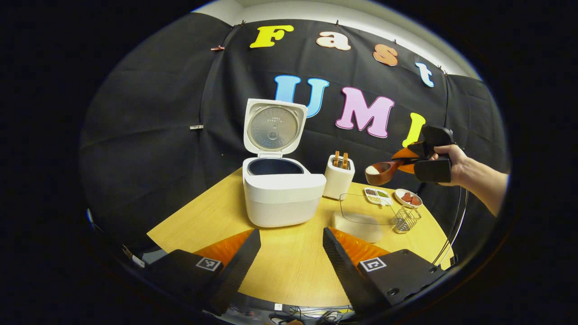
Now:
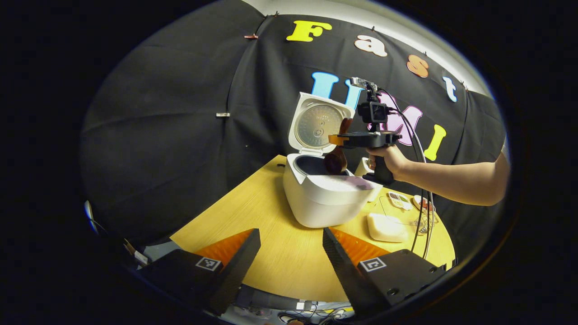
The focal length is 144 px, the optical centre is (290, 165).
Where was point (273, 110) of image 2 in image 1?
[241, 118]
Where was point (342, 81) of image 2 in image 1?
[305, 81]
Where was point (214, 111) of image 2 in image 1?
[187, 124]
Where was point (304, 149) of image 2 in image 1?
[262, 152]
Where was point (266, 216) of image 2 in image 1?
[224, 218]
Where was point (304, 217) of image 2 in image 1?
[254, 217]
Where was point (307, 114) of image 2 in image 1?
[258, 119]
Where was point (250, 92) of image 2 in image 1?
[220, 103]
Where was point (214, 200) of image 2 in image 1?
hidden
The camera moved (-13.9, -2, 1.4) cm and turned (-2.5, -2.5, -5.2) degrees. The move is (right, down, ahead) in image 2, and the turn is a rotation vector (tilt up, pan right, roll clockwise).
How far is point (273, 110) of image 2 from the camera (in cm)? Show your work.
In image 1: (241, 118)
Lens distortion: too large to triangulate
Depth by eye ~ 80.9 cm
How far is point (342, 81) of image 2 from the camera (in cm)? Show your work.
In image 1: (305, 81)
Lens distortion: too large to triangulate
Depth by eye ~ 67.8 cm
